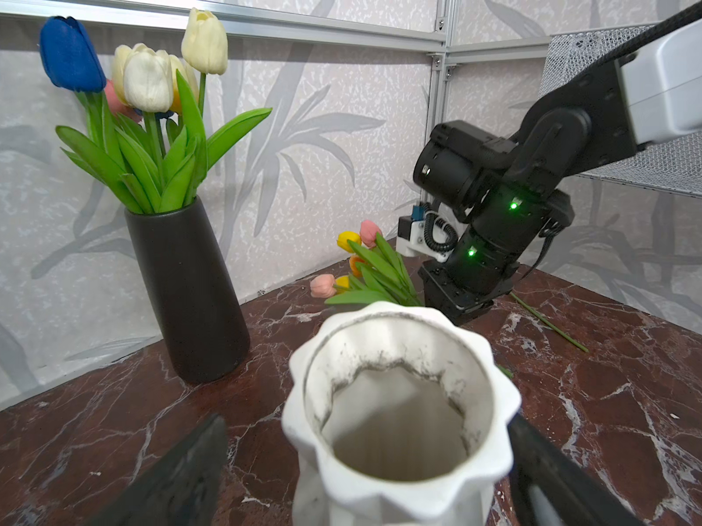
[request] Which horizontal direction does the black vase at column 176, row 245 take toward the flower at column 67, row 53 in this image, right or left?
[reply] left
[request] Would getting the black vase at column 176, row 245 to the flower at column 67, row 53 involve moving it closer to the camera or farther from the camera?
[reply] closer
[request] Assuming the flower at column 67, row 53 stays put, should the black vase at column 176, row 245 be carried down or up in the picture to reach it?
[reply] up
